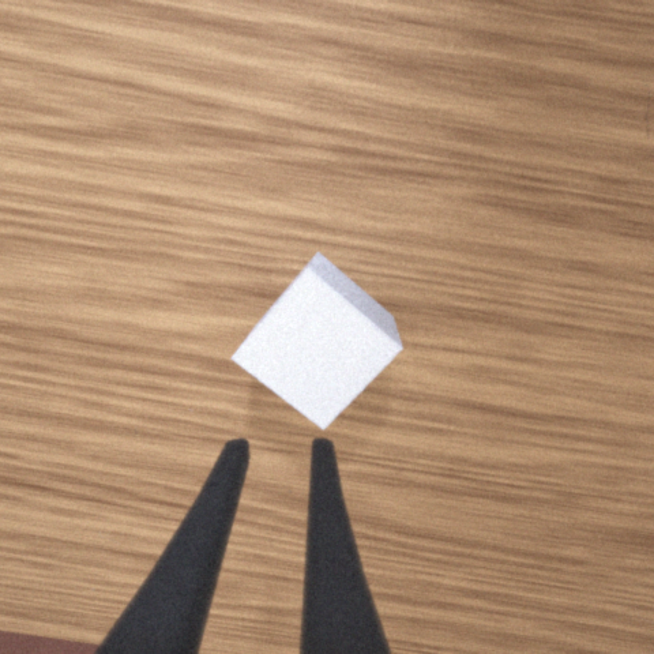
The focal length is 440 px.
From the hand's current position, the spot at 379,127 is to the right.
Straight-line range from the fingertips to the block: 2.2 inches.
Viewed through the wrist-mounted camera, the spot at 379,127 is displaced vertically from the gripper's boresight by 2.7 inches up.
The spot at 320,146 lies roughly 4.7 inches from the fingertips.
The approach depth from the fingertips to the spot at 379,127 is about 3.9 inches.
